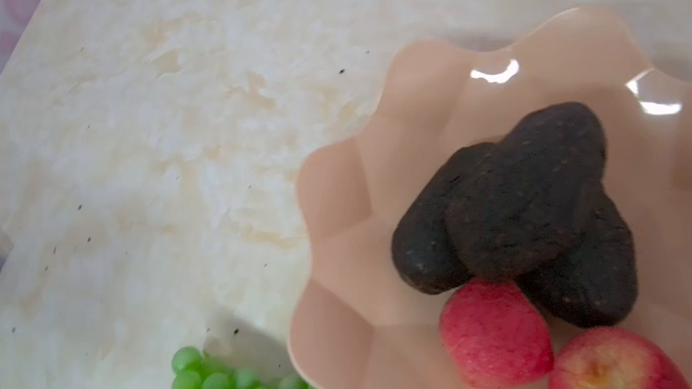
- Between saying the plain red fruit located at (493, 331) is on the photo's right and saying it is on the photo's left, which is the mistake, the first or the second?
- the second
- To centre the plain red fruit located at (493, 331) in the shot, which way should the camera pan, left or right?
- right
